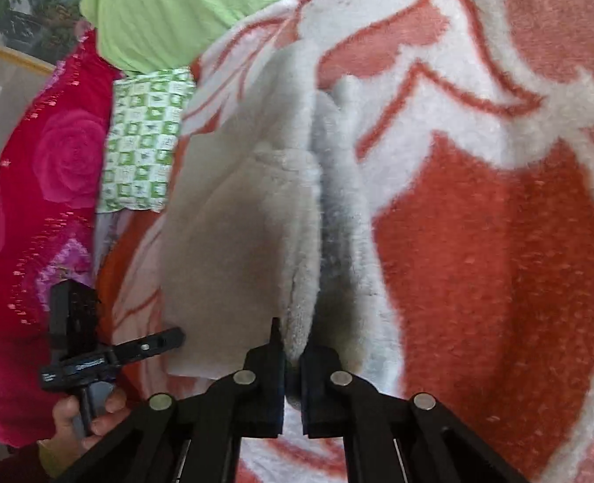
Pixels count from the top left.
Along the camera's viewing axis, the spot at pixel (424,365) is 0.124 m out.
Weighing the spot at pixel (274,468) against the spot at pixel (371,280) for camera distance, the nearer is the spot at pixel (371,280).
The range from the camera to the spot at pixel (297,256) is 0.117 m.
